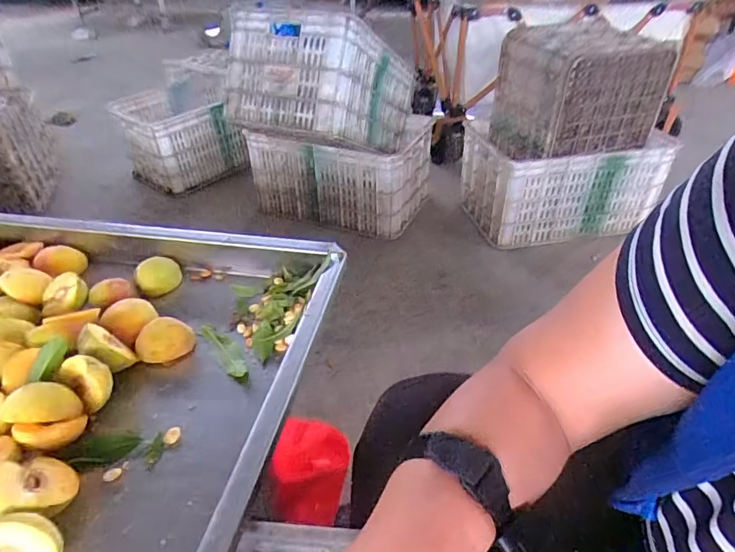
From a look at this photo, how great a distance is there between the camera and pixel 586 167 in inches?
51.83

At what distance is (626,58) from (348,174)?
0.770 m

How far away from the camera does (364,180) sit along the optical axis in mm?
1442

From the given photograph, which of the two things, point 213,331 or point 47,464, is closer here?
point 47,464

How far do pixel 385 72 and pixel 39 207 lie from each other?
1.257 m

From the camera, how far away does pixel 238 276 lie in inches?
25.82

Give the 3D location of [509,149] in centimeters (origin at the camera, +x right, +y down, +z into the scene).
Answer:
(42.2, -37.4, 139.9)

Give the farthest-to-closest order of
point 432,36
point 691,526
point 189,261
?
point 432,36, point 189,261, point 691,526

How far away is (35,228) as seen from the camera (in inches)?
26.45

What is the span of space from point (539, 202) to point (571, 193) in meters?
0.096

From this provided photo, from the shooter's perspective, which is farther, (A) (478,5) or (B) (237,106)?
(A) (478,5)

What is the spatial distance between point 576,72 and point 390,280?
694 mm

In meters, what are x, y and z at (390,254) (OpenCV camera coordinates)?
(0.069, -0.063, 1.400)

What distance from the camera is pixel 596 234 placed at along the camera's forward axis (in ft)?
4.737

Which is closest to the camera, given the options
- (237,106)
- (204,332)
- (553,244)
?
(204,332)

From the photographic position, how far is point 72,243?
0.680 m

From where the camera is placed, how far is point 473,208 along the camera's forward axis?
4.925 ft

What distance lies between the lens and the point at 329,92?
44.25 inches

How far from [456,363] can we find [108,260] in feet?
2.426

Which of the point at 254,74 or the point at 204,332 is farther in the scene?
the point at 254,74

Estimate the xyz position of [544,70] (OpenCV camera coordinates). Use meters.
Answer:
(0.483, -0.561, 1.289)

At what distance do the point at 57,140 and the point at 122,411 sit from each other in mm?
2069

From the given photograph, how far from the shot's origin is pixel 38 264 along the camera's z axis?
0.655m
